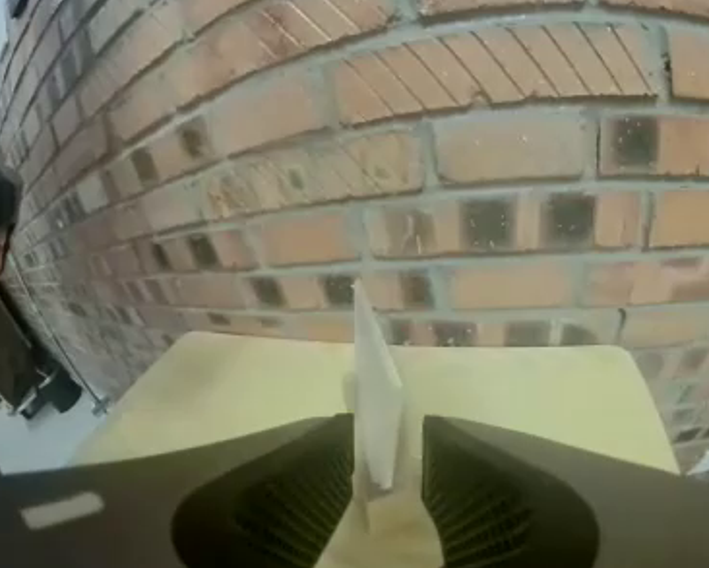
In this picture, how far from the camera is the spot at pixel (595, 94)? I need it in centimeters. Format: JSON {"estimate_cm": 13.7}
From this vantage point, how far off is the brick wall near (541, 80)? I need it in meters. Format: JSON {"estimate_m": 0.148}
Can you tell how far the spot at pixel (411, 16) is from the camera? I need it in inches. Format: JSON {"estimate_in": 6.0}
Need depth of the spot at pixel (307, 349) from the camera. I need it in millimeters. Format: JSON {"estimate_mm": 363}
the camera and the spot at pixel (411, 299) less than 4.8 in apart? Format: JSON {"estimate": false}
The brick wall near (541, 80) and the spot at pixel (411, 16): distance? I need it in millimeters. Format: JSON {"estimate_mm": 99}
